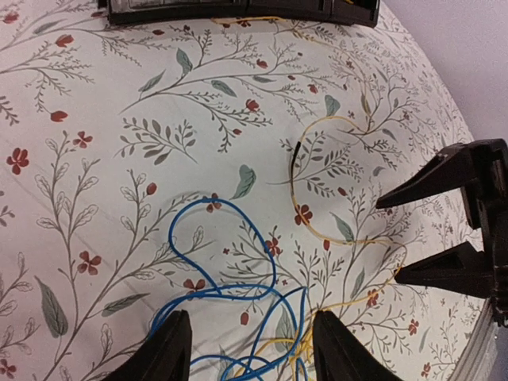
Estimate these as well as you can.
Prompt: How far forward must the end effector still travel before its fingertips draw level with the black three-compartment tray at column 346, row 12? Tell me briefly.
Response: About 11.3 in.

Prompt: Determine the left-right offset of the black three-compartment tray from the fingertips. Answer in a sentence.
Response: That's 4.7 in to the right.

